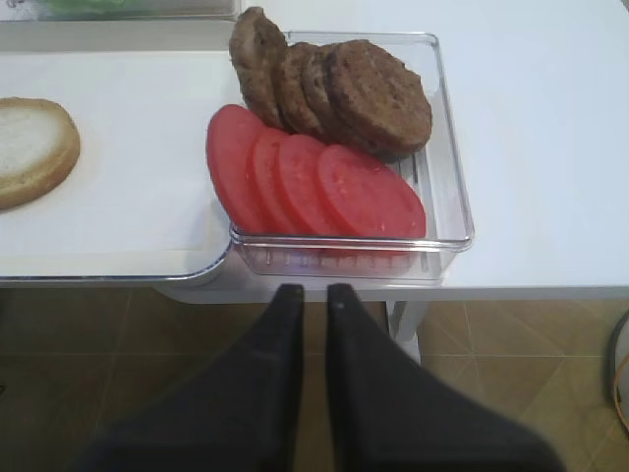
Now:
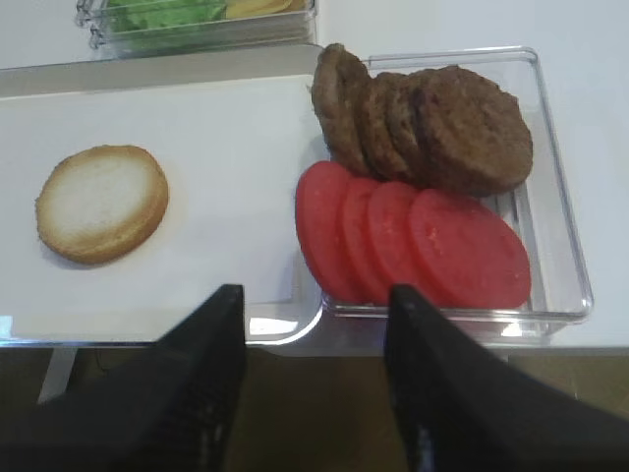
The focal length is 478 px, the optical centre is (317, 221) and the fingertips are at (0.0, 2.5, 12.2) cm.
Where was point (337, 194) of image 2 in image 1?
[250, 137]
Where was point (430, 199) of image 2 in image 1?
[338, 152]
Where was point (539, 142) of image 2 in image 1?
[437, 114]
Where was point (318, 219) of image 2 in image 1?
[230, 156]
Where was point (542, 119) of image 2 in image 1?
[440, 94]
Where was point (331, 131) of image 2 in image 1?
[247, 81]
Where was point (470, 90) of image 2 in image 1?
[378, 63]
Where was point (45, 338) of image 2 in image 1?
out of view
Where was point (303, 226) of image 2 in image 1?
[214, 159]
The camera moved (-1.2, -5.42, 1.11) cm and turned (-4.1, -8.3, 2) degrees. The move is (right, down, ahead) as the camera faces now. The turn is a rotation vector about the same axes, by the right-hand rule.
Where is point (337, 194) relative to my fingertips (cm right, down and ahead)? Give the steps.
In image 1: (250, 137)
Lens distortion: small
Without the rotation = (250, 137) rotated by (4.1, 8.3, -2) degrees = (316, 103)
Disparity in y = 103 - 194 = -91 px
Pixels from centre = 103 - 221 = -118 px
Depth = (focal length * move down - pixels from centre * move ahead) / disparity = (478 * (-5.42) - (-118) * 1.11) / (-91) = (-2590.76 - (-130.98)) / (-91) = -2459.78 / (-91) = 27.0 cm
Right of the camera = (x - centre x) * depth / focal length = (337 - 317) * 27.0 / 478 = 1.1 cm
Down from the camera = (y - centre y) * depth / focal length = (194 - 221) * 27.0 / 478 = -1.5 cm
From the fingertips = (right, down, depth) - fingertips = (1.1, -1.5, 27.0) - (0.0, 2.5, 12.2) = (1.1, -4.0, 14.8) cm
If I closed now, would that point be between the fingertips? no
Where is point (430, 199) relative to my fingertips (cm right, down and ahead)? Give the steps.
In image 1: (338, 152)
Lens distortion: small
Without the rotation = (338, 152) rotated by (4.1, 8.3, -2) degrees = (406, 113)
Disparity in y = 113 - 199 = -86 px
Pixels from centre = 113 - 221 = -108 px
Depth = (focal length * move down - pixels from centre * move ahead) / disparity = (478 * (-5.42) - (-108) * 1.11) / (-86) = (-2590.76 - (-119.88)) / (-86) = -2470.88 / (-86) = 28.7 cm
Right of the camera = (x - centre x) * depth / focal length = (430 - 317) * 28.7 / 478 = 6.8 cm
Down from the camera = (y - centre y) * depth / focal length = (199 - 221) * 28.7 / 478 = -1.3 cm
From the fingertips = (right, down, depth) - fingertips = (6.8, -1.3, 28.7) - (0.0, 2.5, 12.2) = (6.8, -3.8, 16.5) cm
If I closed now, would that point be between the fingertips? no
